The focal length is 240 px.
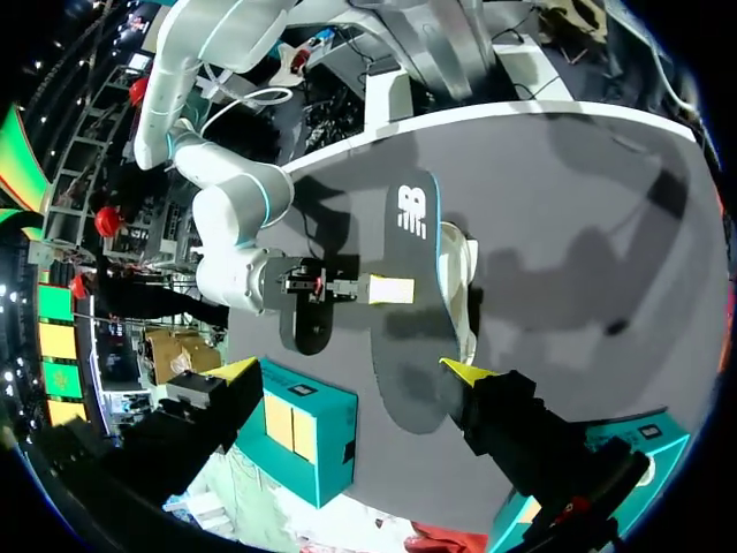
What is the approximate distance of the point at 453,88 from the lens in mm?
578

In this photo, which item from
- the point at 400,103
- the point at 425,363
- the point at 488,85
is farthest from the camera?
the point at 400,103

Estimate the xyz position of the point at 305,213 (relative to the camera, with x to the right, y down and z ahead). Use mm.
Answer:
(-153, -174, 659)

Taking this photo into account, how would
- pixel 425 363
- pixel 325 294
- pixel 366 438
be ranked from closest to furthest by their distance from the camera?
pixel 425 363 → pixel 325 294 → pixel 366 438

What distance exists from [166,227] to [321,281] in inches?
87.61

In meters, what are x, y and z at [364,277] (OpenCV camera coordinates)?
(0.004, 0.001, 0.224)

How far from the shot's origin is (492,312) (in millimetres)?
376

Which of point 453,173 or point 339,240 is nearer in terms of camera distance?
point 453,173

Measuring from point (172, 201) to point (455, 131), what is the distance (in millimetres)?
2292

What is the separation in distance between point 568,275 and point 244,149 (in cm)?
278.9

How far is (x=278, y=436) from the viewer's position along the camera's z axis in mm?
642

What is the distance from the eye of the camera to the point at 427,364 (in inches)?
7.84

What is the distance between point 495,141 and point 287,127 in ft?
7.805

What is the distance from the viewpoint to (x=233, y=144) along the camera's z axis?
6.615ft

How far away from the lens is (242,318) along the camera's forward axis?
80.1 centimetres

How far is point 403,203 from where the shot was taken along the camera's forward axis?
0.773 ft

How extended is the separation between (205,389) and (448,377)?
0.307 feet

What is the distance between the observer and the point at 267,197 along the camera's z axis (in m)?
0.354

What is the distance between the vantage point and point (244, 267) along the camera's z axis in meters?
0.295

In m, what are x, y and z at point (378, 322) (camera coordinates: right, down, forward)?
(0.018, 0.045, 0.236)

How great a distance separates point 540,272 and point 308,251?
543 millimetres

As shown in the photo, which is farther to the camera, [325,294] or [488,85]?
[488,85]

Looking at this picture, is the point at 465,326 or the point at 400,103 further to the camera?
the point at 400,103
